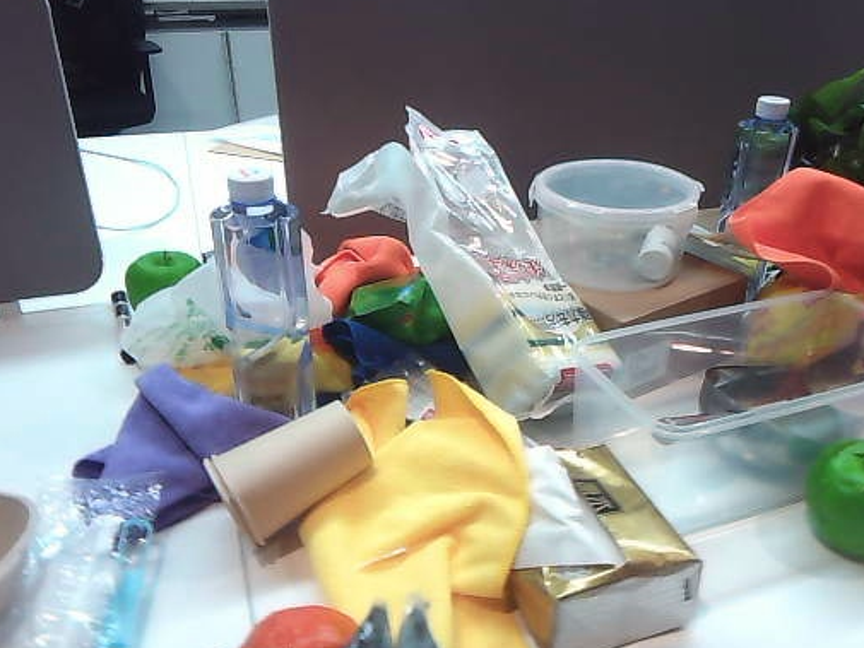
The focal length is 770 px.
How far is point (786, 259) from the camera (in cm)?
70.5
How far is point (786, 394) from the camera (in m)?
0.688
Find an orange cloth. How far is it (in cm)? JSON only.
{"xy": [834, 233], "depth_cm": 71.0}
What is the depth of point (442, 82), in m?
0.845
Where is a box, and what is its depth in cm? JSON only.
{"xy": [777, 337], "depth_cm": 71.5}
